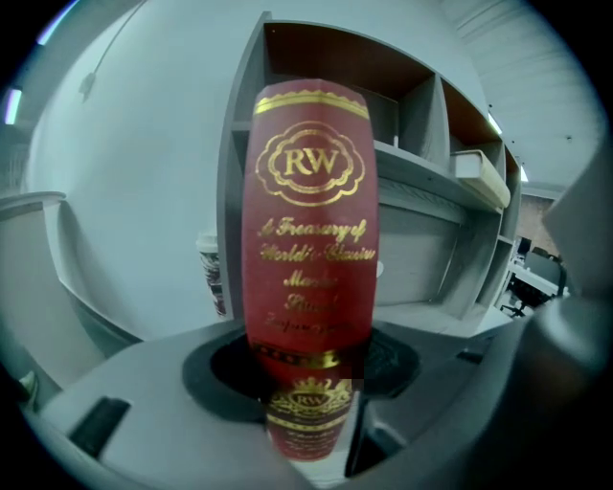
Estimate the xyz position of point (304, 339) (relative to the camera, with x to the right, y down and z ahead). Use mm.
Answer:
(-1, 42, 58)

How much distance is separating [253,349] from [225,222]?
5.18 inches

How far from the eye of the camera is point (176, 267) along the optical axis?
10.40 inches

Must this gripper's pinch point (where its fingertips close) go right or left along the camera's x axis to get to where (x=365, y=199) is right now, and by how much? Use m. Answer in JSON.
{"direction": "right", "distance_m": 0.018}

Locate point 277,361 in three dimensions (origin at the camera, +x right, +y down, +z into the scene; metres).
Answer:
(-0.015, 0.061, 0.063)

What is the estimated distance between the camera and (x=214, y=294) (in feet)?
0.769

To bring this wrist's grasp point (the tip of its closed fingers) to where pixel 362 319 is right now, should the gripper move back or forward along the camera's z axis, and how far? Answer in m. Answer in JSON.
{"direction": "back", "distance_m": 0.045}

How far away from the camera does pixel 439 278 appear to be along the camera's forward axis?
14.16 inches

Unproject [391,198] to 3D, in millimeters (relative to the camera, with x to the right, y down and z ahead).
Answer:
(171, -95, 261)

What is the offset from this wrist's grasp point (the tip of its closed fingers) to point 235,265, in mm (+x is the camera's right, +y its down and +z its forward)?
(-104, -26, 71)

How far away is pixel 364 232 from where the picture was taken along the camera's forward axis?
0.061 meters

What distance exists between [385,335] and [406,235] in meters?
0.330

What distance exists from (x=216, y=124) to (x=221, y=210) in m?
0.212

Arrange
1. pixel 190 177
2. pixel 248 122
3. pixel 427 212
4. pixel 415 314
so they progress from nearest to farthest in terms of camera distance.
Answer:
pixel 248 122 → pixel 190 177 → pixel 427 212 → pixel 415 314

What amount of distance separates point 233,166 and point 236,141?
29 mm

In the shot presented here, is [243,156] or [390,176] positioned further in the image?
[390,176]

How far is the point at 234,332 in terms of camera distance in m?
0.068

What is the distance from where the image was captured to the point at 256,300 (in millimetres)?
60

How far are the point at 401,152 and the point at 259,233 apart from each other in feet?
0.613

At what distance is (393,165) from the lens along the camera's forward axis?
170 mm

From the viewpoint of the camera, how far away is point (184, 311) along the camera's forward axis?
0.978ft

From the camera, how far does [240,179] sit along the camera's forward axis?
0.170 m

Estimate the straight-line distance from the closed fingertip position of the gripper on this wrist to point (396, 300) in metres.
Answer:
0.368

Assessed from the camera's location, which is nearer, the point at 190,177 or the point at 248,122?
the point at 248,122

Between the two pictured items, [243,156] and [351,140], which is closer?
[351,140]

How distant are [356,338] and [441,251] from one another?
0.456 m

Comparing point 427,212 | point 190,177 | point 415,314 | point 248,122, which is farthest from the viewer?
point 415,314
